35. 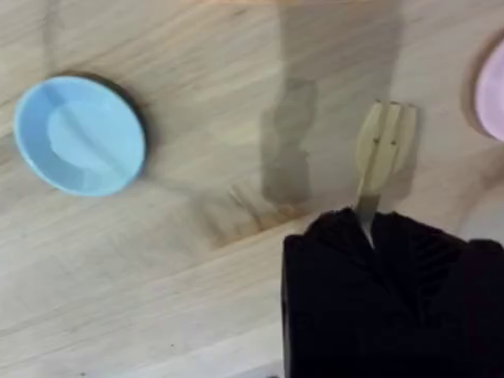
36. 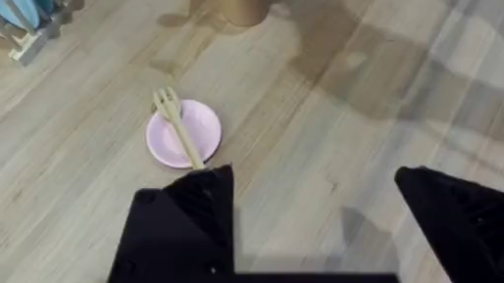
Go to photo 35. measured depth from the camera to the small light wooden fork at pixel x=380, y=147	16.3cm
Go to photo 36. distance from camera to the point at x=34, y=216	34.6cm
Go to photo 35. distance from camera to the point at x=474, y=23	22.2cm
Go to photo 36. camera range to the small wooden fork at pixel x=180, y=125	37.3cm
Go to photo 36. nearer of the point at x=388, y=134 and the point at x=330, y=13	The point at x=388, y=134
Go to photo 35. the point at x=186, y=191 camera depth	27.7cm
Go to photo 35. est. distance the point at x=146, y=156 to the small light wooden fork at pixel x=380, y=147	16.3cm
